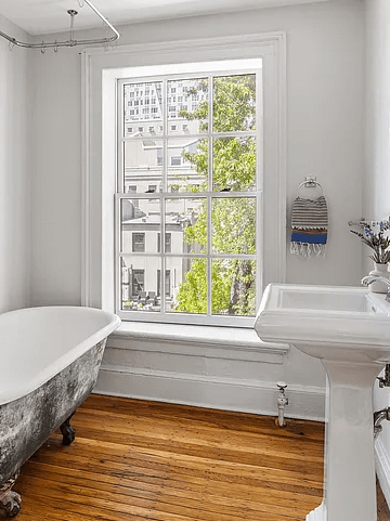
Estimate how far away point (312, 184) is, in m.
3.141
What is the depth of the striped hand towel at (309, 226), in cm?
307.4
